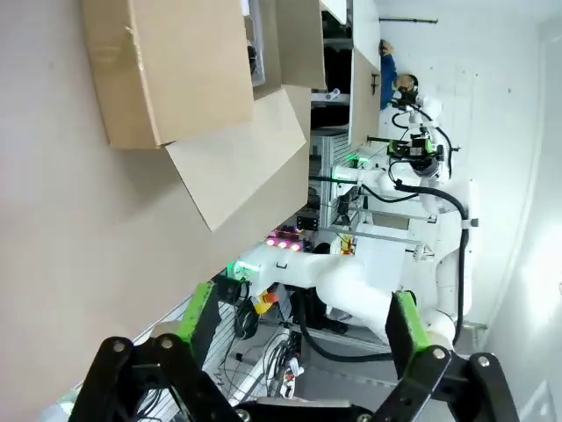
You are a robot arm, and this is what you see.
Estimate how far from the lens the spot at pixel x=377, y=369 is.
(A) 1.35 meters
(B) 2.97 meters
B

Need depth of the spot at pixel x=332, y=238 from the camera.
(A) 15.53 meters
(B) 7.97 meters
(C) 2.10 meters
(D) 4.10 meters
C

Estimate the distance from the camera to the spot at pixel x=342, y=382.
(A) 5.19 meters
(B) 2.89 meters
B

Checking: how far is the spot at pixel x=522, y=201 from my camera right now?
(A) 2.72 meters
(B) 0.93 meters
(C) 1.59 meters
A

